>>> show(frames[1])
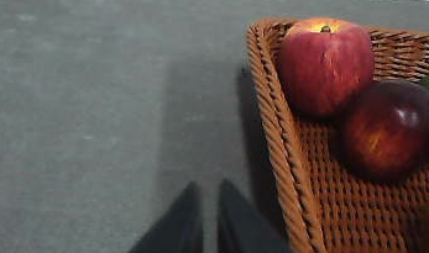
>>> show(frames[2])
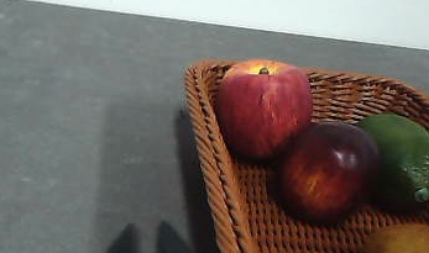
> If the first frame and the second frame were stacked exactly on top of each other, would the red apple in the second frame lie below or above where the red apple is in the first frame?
below
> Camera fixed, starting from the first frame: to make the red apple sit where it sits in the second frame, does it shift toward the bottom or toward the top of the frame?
toward the bottom
